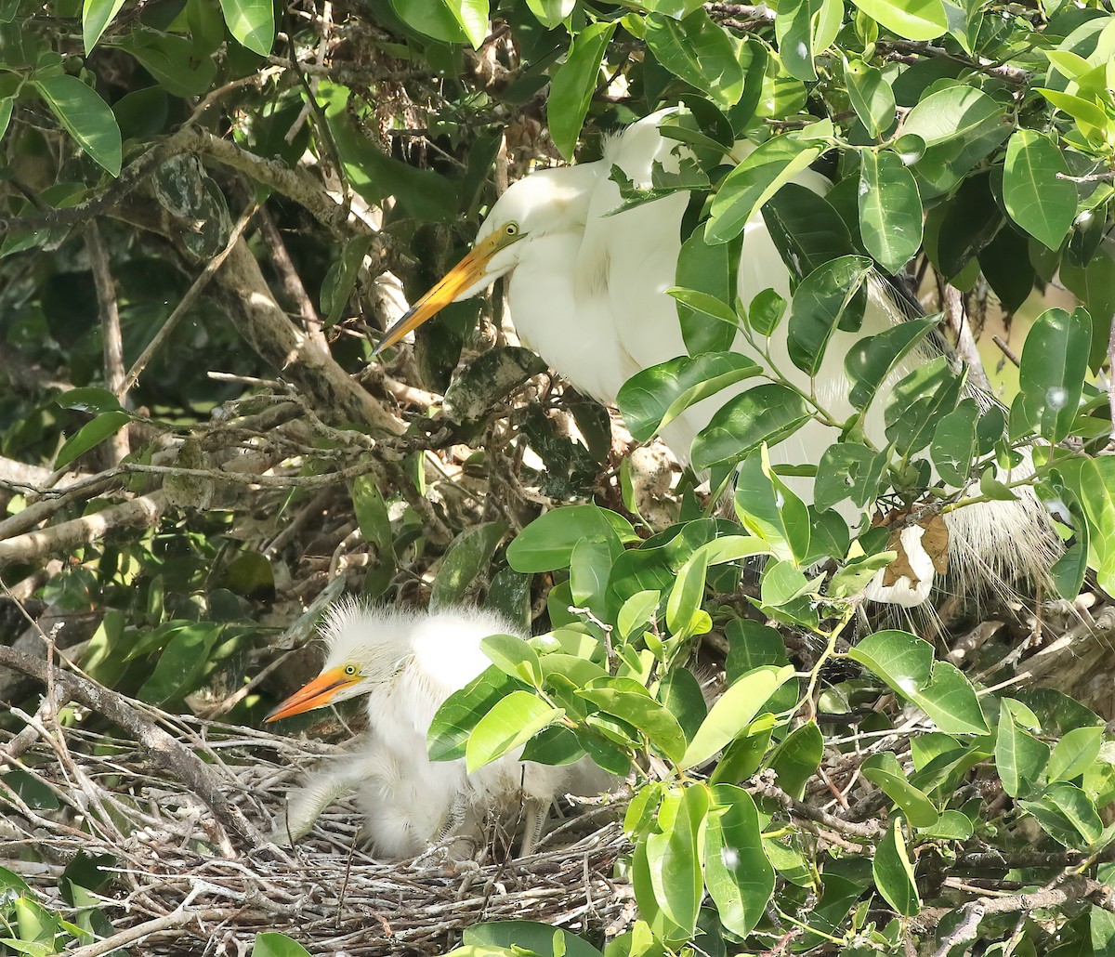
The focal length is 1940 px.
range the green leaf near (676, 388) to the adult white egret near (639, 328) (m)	0.5
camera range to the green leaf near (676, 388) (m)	1.1
